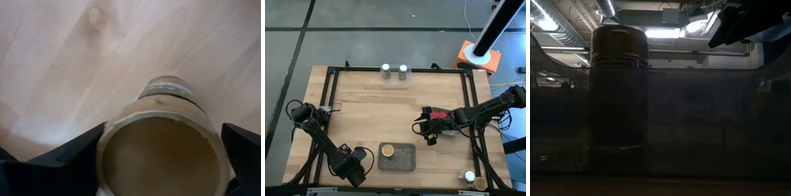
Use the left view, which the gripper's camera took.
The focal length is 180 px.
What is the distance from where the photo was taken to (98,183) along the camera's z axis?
8.6cm

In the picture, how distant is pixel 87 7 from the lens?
0.564ft

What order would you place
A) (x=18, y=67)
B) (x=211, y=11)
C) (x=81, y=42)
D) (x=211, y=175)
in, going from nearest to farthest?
(x=211, y=175), (x=211, y=11), (x=81, y=42), (x=18, y=67)

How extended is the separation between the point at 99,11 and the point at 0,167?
0.16 m

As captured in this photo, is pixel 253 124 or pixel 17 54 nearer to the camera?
pixel 253 124

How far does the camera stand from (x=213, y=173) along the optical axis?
0.241ft

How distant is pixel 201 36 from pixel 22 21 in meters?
0.18

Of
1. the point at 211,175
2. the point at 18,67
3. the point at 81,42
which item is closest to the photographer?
the point at 211,175

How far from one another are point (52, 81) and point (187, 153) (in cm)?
17.5

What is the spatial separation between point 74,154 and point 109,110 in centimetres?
12.9

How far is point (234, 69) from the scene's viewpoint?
0.16m

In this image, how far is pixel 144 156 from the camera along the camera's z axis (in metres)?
0.08

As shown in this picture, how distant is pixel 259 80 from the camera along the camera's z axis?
153 millimetres

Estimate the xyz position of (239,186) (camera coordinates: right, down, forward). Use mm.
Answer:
(122, 99, 184)

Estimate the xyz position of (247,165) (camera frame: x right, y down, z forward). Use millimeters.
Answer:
(54, 32, 76)

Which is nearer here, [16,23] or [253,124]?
[253,124]

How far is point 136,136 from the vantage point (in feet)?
0.25

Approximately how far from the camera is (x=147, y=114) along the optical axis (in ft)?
0.24

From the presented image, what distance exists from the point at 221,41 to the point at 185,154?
0.12 meters

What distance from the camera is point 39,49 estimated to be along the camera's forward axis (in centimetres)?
19.5

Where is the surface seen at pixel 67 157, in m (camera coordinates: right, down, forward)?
(-0.023, 0.022, 0.065)

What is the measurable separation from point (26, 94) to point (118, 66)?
117mm

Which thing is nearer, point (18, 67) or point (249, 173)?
point (249, 173)
